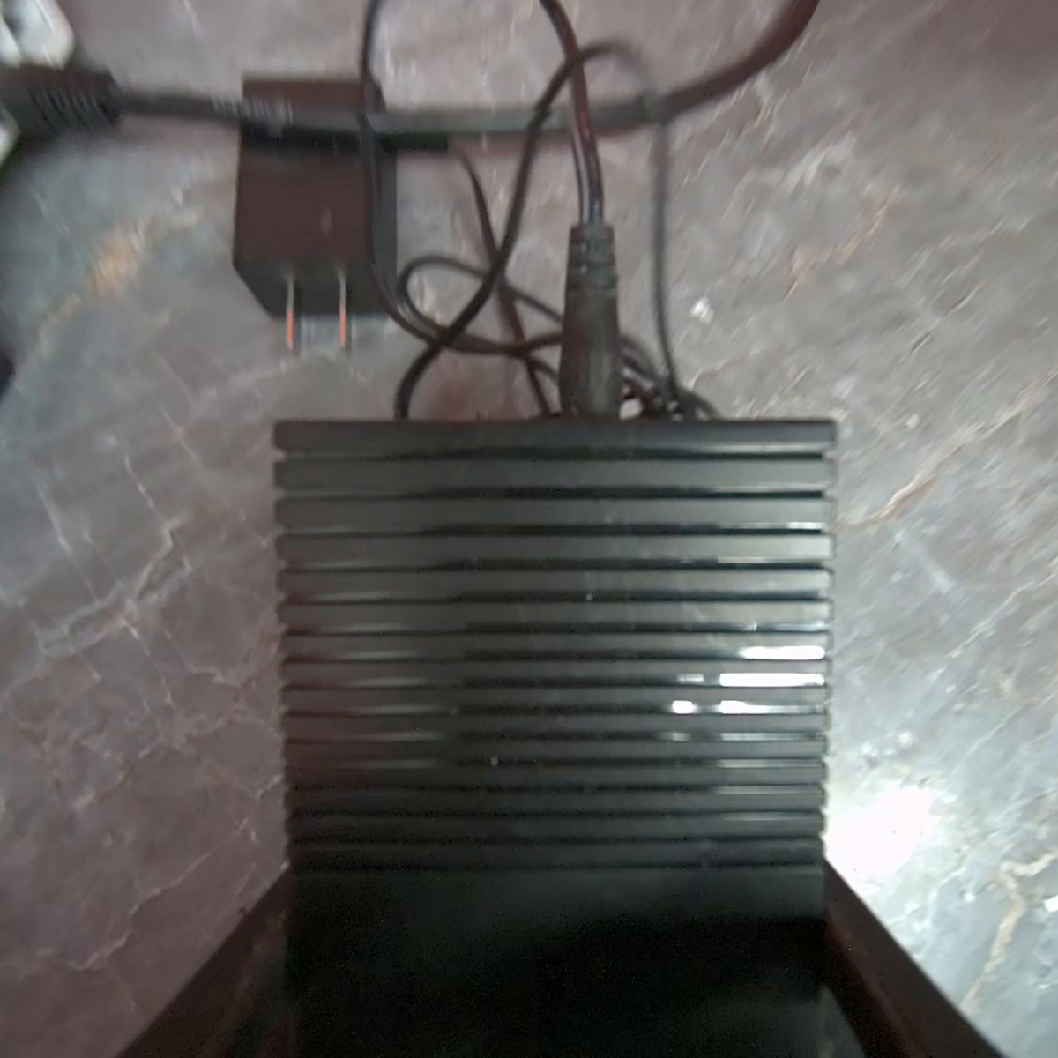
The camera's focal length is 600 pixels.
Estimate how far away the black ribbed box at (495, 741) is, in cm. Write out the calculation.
Physical span ≈ 6.4 cm
Opposite edges: (284, 747), (826, 732)
Span in pixels = √((826 − 284)² + (747 − 732)²) = 542 px
Depth = focal length × physical span ÷ span in pixels = 600 × 6.4 ÷ 542 = 7.1 cm
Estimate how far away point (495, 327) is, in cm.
16.8
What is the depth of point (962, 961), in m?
0.145
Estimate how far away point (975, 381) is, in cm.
17.4
